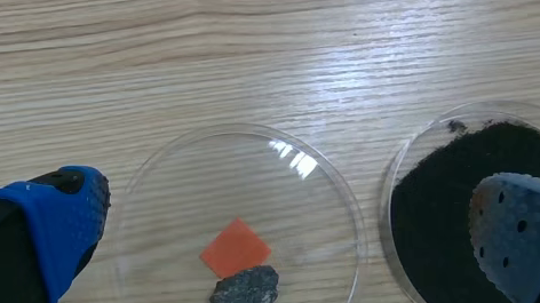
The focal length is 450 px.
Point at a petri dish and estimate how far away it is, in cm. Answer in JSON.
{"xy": [223, 173], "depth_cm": 17.5}
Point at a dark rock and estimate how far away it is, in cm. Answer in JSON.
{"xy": [243, 296], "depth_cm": 15.0}
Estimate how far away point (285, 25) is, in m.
0.18
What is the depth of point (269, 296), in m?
0.15
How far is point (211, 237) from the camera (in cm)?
17.0
